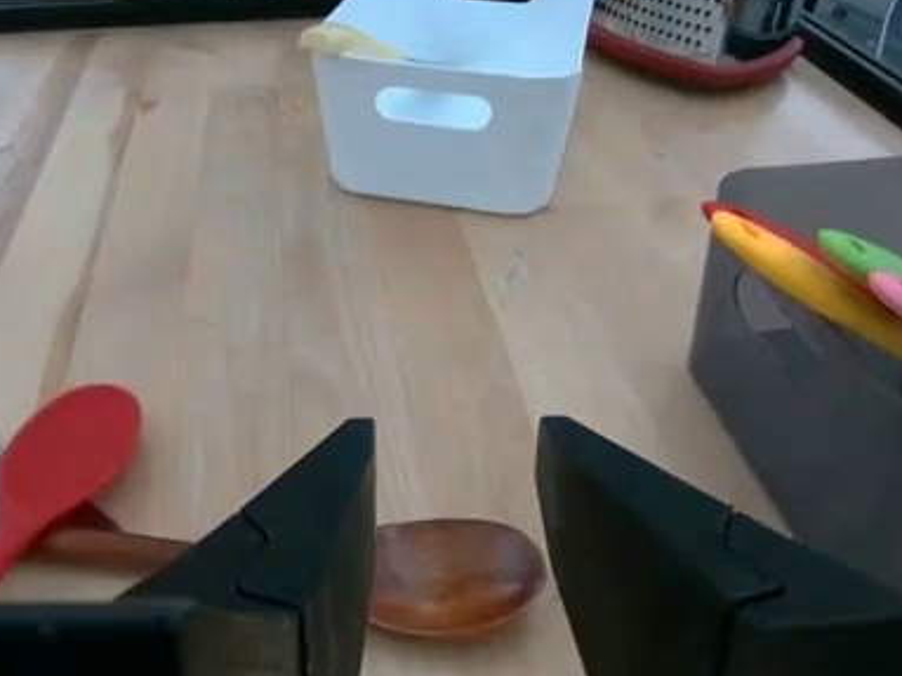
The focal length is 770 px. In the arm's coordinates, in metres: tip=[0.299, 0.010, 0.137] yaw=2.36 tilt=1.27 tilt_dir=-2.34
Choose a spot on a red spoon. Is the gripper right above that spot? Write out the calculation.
Red spoon: pixel (71, 451)
Spot straight below the gripper: below the picture
Offset right in the picture ≈ -0.126 m
Offset up in the picture ≈ 0.109 m
Picture right, in the arm's axes = (cos(yaw), sin(yaw)) = (cos(2.36), sin(2.36)) = (-0.710, 0.704)
Picture up, in the arm's axes = (-sin(yaw), cos(yaw)) = (-0.704, -0.710)
Move = offset right × picture right + offset up × picture up = -0.126 × (-0.710, 0.704) + 0.109 × (-0.704, -0.710) = (0.013, -0.166) m
New position = tip + move = (0.299, 0.010) + (0.013, -0.166) = (0.312, -0.156) m
Distance to move = √(0.013² + (-0.166)²) = 0.167 m
Lined up (within 0.02 m)? 0.167 ≥ 0.02, so no
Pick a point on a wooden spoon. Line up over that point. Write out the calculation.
Wooden spoon: pixel (458, 575)
Spot straight below the gripper: below the picture
Offset right in the picture ≈ 0.008 m
Offset up in the picture ≈ 0.063 m
Picture right, in the arm's axes = (cos(yaw), sin(yaw)) = (cos(2.36), sin(2.36)) = (-0.710, 0.704)
Picture up, in the arm's axes = (-sin(yaw), cos(yaw)) = (-0.704, -0.710)
Move = offset right × picture right + offset up × picture up = 0.008 × (-0.710, 0.704) + 0.063 × (-0.704, -0.710) = (-0.050, -0.039) m
New position = tip + move = (0.299, 0.010) + (-0.050, -0.039) = (0.249, -0.029) m
Distance to move = √((-0.050)² + (-0.039)²) = 0.063 m
Already lined up (within 0.02 m)? 0.063 ≥ 0.02, so no
